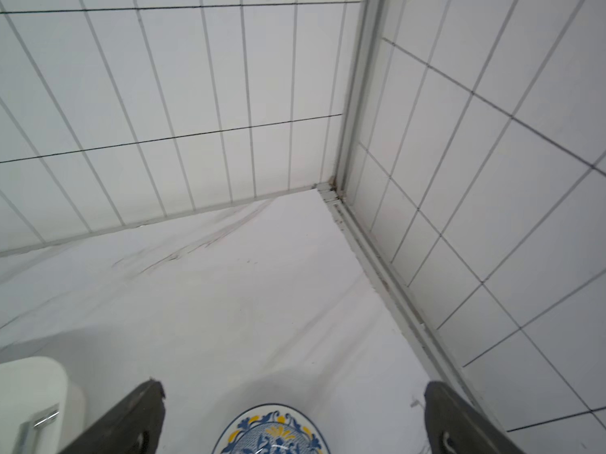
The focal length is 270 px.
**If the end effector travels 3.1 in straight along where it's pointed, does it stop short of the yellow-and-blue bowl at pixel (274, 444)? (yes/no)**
yes

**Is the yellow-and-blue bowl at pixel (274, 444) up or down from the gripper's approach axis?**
down

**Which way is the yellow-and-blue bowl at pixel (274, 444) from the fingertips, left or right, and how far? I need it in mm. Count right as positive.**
-23

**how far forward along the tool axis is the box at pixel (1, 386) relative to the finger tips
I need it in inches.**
5.7

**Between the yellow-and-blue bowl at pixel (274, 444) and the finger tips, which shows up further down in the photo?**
the yellow-and-blue bowl at pixel (274, 444)

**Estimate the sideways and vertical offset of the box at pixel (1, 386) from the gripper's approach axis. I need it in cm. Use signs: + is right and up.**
[-34.1, -19.0]

